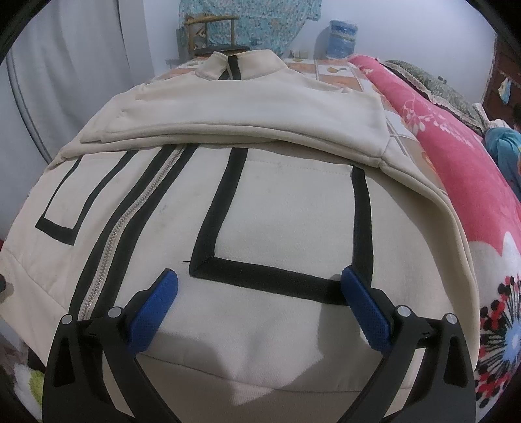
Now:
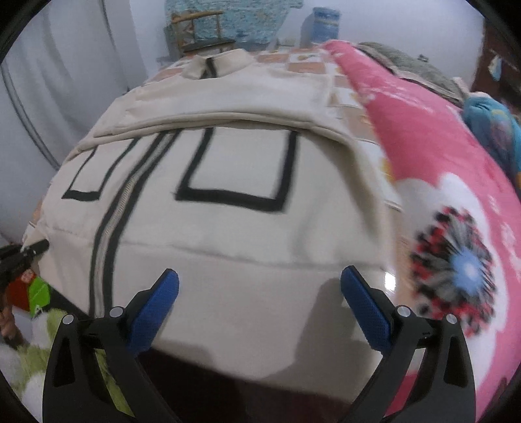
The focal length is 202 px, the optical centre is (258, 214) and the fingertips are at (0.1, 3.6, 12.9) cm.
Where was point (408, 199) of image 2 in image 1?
[476, 269]
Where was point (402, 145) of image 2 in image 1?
[466, 197]
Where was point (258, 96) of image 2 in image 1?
[300, 110]
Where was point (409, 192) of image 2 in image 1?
[477, 259]
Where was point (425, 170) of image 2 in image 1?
[490, 231]
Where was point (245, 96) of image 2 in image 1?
[283, 108]
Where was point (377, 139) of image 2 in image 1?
[444, 188]
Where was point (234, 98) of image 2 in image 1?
[270, 108]
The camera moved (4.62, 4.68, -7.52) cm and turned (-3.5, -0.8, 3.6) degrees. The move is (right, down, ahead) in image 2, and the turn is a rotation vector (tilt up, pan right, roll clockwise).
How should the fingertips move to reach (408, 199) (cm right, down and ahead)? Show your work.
Same point in image 1: (476, 269)
Lens distortion: too large to triangulate
Depth ≈ 16.8 cm
Right of the camera ≈ 15.8 cm
Down from the camera ≈ -1.5 cm
From the fingertips = (right, down, depth) − fingertips = (15.8, -1.5, 16.8) − (0.1, 3.6, 12.9) = (15.7, -5.1, 3.9) cm
Between the fingers? no
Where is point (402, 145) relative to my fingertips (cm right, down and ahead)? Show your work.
Same point in image 1: (466, 197)
Lens distortion: too large to triangulate
Depth ≈ 19.9 cm
Right of the camera ≈ 18.5 cm
Down from the camera ≈ -8.9 cm
From the fingertips = (right, down, depth) − fingertips = (18.5, -8.9, 19.9) − (0.1, 3.6, 12.9) = (18.4, -12.5, 7.0) cm
Between the fingers? no
